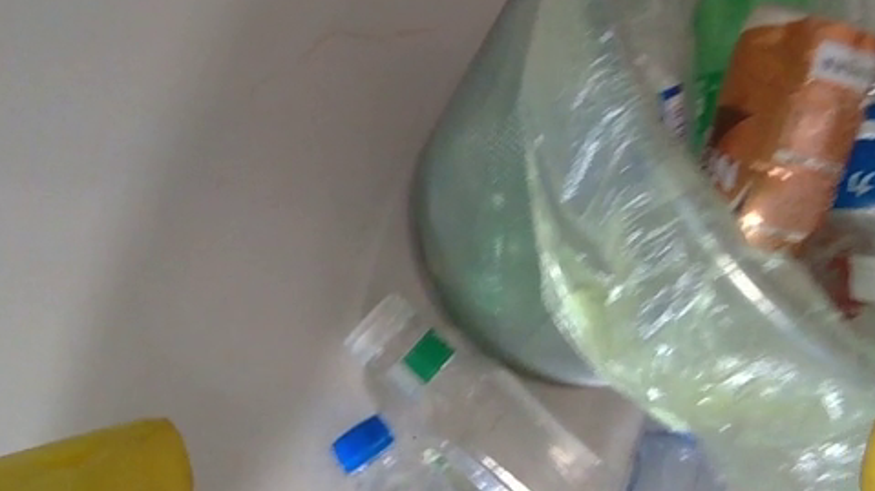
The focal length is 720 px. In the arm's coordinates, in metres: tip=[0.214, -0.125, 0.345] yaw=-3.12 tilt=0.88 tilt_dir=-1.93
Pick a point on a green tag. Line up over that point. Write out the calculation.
Green tag: pixel (432, 351)
Where the gripper would land: (275, 449)
Gap right in the picture: about 0.073 m
Gap up in the picture: about 0.049 m
Picture right, in the arm's axes = (cos(yaw), sin(yaw)) = (cos(-3.12), sin(-3.12)) = (-1.000, -0.022)
Picture up, in the arm's axes = (-sin(yaw), cos(yaw)) = (0.022, -1.000)
Move = gap right * picture right + gap up * picture up = 0.073 * (-1.000, -0.022) + 0.049 * (0.022, -1.000) = (-0.072, -0.051) m
New position = tip + move = (0.214, -0.125) + (-0.072, -0.051) = (0.142, -0.176) m
Length of the move = sqrt((-0.072)^2 + (-0.051)^2) = 0.088 m
Lined up already (within 0.02 m)? 0.088 >= 0.02, so no
